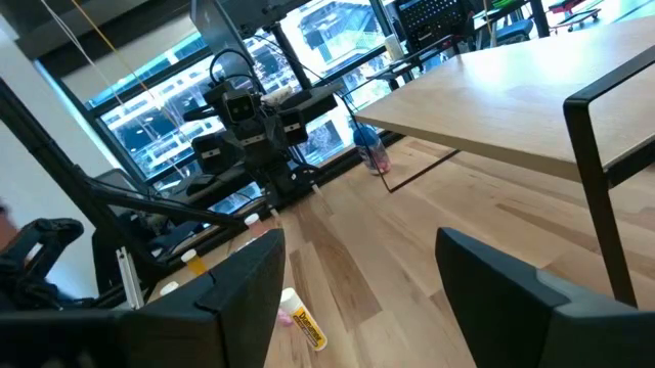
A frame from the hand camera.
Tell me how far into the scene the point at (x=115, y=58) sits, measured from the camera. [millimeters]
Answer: The camera is 3015 mm from the point at (x=115, y=58).
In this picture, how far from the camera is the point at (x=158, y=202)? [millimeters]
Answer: 700 mm, roughly.
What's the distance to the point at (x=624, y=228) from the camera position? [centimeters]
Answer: I'd estimate 29.1 cm.
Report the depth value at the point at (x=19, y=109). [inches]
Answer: 23.5 in, roughly.
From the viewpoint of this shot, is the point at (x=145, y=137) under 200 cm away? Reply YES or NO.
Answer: NO
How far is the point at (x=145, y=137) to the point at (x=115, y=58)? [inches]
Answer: Approximately 29.5 in.
